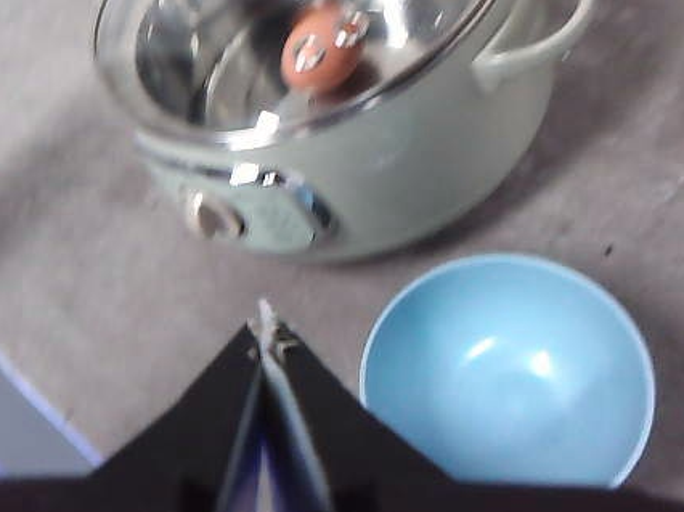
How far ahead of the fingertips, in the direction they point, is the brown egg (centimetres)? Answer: Around 21.7 cm forward.
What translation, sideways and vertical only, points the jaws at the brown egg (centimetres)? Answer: You'd go 2.8 cm to the right and 2.3 cm up.
